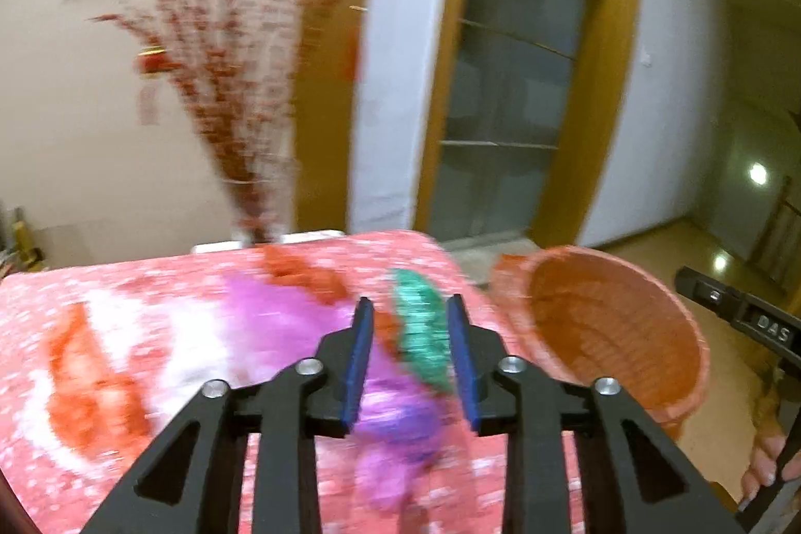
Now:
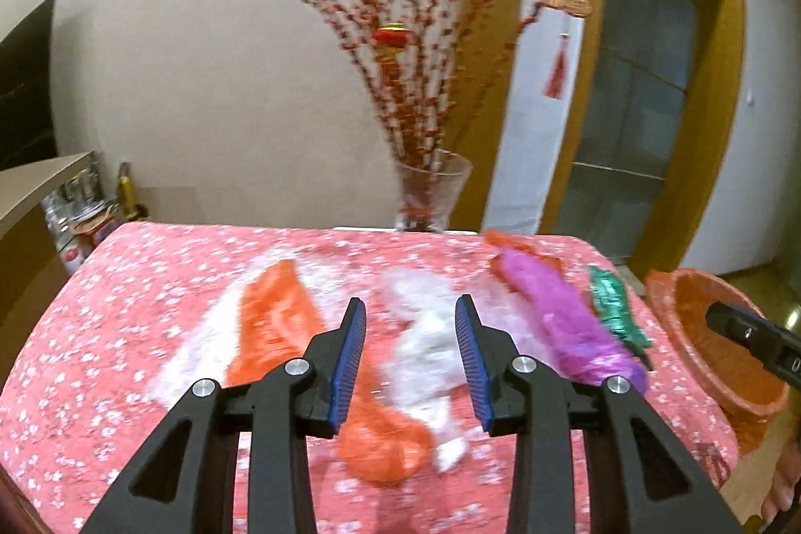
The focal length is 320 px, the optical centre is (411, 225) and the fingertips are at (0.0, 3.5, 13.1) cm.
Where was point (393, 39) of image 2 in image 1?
[148, 63]
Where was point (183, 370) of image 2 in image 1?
[38, 409]
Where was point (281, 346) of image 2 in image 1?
[76, 384]
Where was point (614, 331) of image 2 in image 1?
[407, 352]
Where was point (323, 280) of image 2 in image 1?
[123, 315]
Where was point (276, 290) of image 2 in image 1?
[69, 333]
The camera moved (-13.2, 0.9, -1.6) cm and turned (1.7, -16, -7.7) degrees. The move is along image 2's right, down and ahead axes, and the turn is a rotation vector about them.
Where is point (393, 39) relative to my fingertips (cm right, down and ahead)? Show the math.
Same point in image 1: (148, 63)
Lens distortion: too large to triangulate
Depth by eye ≈ 25.3 cm
Right of the camera ≈ -1.6 cm
Down from the camera ≈ -16.8 cm
Offset = (right, down, depth) - fingertips = (-1.6, -16.8, 25.3) - (0.0, 3.5, 13.1) = (-1.6, -20.3, 12.2) cm
Between the fingers? no
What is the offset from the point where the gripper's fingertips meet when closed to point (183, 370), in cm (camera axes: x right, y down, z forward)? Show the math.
Same point in image 1: (38, 409)
Lens distortion: too large to triangulate
Depth by eye ≈ 16.3 cm
Right of the camera ≈ -15.8 cm
Down from the camera ≈ 10.1 cm
Offset = (right, down, depth) - fingertips = (-15.8, 10.1, 16.3) - (0.0, 3.5, 13.1) = (-15.8, 6.6, 3.2) cm
Between the fingers? no
